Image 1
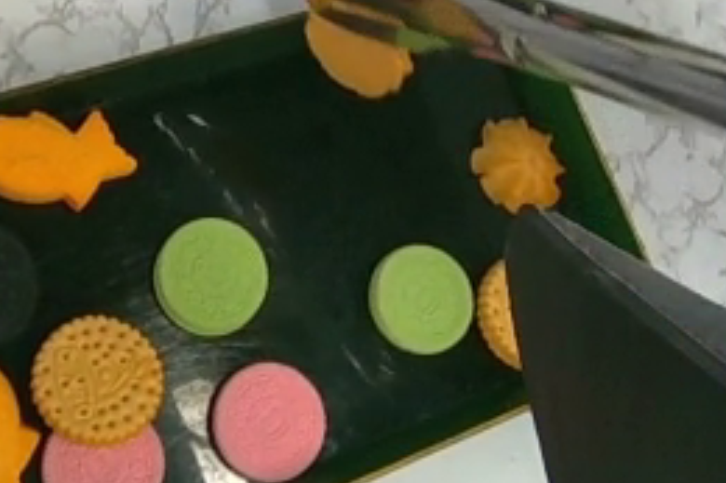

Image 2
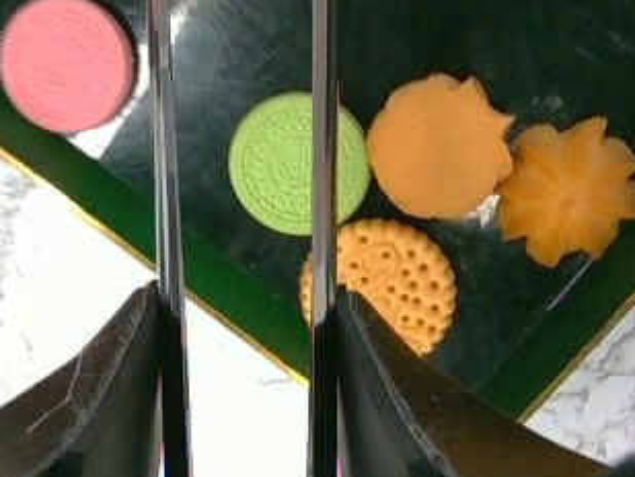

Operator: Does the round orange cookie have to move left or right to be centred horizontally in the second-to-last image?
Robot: right
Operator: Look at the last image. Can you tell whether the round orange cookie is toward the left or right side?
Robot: right
